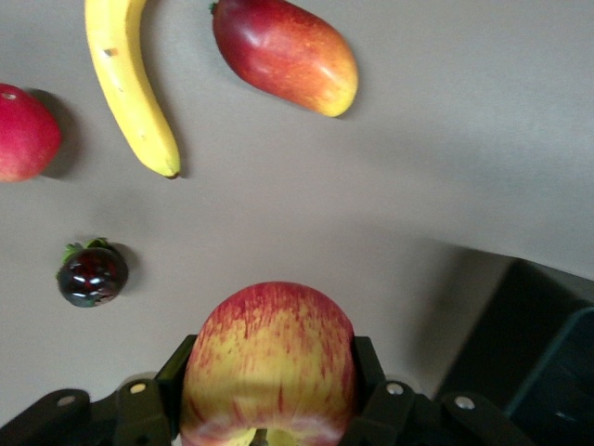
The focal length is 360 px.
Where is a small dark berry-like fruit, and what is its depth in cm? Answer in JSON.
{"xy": [91, 275], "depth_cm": 33.4}
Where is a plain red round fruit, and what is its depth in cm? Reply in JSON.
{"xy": [23, 131], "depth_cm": 28.4}
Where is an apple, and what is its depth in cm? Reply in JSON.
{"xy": [270, 362], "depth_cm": 11.4}
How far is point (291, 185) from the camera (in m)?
0.340
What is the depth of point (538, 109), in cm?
30.5
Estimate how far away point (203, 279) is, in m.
0.380
